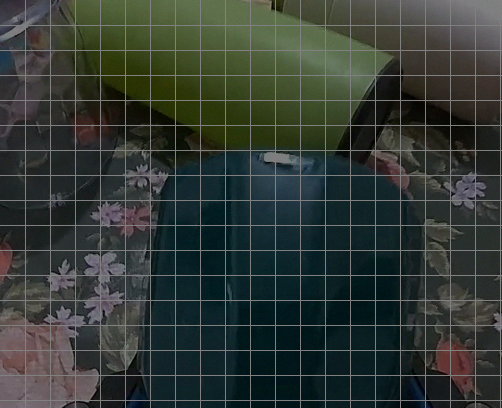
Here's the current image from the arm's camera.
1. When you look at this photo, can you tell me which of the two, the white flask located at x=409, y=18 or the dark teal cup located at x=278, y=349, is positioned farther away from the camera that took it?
Looks like the white flask.
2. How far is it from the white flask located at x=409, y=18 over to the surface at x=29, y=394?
About 23.0 centimetres.
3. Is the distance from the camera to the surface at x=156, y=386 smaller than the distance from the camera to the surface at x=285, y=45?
Yes
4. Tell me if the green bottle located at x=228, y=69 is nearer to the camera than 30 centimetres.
Yes
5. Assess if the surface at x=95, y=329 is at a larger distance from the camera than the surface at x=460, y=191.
No
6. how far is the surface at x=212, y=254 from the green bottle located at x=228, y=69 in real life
8.7 centimetres or so.
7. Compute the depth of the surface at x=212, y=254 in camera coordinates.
I'd say 7.2 centimetres.
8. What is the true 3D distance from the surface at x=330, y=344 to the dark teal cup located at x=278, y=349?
Around 1.0 centimetres, point to point.
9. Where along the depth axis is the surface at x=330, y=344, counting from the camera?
Estimated at 6.5 centimetres.
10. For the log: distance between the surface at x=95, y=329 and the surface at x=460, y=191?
About 17.8 centimetres.
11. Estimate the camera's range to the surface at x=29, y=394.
About 10.9 centimetres.
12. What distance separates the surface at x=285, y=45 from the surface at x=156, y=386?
It's about 11.6 centimetres.
